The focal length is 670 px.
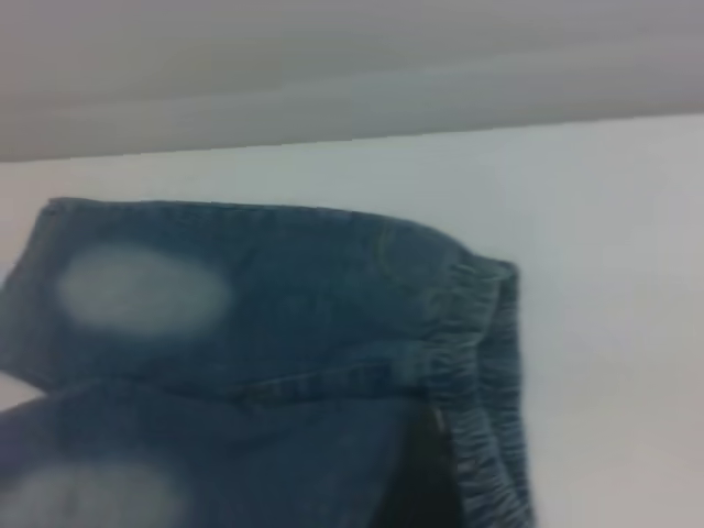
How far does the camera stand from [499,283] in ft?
1.84

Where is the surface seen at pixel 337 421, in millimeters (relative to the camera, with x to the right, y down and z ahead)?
(-6, 115, 508)

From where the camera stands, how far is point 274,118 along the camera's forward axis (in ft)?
2.64

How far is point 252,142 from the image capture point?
32.82 inches

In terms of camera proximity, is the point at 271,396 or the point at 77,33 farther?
the point at 77,33

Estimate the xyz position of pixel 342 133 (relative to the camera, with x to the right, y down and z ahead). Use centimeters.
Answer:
(-0.4, -16.6, 81.1)

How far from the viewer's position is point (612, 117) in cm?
75.4

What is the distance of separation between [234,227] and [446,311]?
23.2 cm

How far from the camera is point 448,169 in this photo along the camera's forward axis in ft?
2.23

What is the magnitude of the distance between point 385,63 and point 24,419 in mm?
500

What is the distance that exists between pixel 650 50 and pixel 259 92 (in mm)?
421

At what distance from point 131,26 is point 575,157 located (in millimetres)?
477

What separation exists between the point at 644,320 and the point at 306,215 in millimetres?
312

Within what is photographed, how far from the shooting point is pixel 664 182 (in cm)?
61.5

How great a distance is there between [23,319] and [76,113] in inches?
11.66

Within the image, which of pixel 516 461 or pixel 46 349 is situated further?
pixel 46 349

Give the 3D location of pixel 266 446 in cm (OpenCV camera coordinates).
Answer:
(-6.1, 13.5, 51.7)

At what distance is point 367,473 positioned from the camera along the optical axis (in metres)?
0.48

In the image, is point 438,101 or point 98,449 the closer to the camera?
point 98,449

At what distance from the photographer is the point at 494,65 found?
0.72 m

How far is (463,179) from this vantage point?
2.190 feet
